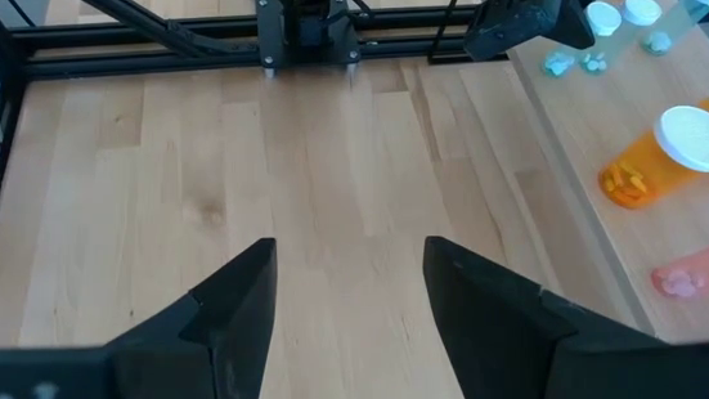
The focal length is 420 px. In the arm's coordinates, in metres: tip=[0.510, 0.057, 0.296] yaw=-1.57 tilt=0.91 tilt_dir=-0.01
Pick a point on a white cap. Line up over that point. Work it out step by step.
White cap: at (692, 134)
Where the gripper would land: (321, 385)
Offset right in the picture ~ 0.225 m
Offset up in the picture ~ 0.122 m
Picture right, in the arm's axes = (cos(yaw), sin(yaw)) = (cos(-1.57), sin(-1.57)) = (0.001, -1.000)
Picture up, in the arm's axes = (-sin(yaw), cos(yaw)) = (1.000, 0.001)
Move = offset right * picture right + offset up * picture up = 0.225 * (0.001, -1.000) + 0.122 * (1.000, 0.001) = (0.122, -0.225) m
Goal = tip + move = (0.510, 0.057) + (0.122, -0.225) = (0.632, -0.168) m
Length of the move = sqrt(0.122**2 + (-0.225)**2) = 0.256 m
Lined up already (within 0.02 m)? 0.256 >= 0.02, so no
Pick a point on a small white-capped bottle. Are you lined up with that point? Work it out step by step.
Small white-capped bottle: at (641, 8)
Where the gripper would land: (321, 385)
Offset right in the picture ~ 0.243 m
Offset up in the picture ~ 0.246 m
Picture right, in the arm's axes = (cos(yaw), sin(yaw)) = (cos(-1.57), sin(-1.57)) = (0.001, -1.000)
Picture up, in the arm's axes = (-sin(yaw), cos(yaw)) = (1.000, 0.001)
Move = offset right * picture right + offset up * picture up = 0.243 * (0.001, -1.000) + 0.246 * (1.000, 0.001) = (0.246, -0.243) m
Goal = tip + move = (0.510, 0.057) + (0.246, -0.243) = (0.756, -0.186) m
Length of the move = sqrt(0.246**2 + (-0.243)**2) = 0.346 m
Lined up (within 0.02 m)? 0.346 >= 0.02, so no
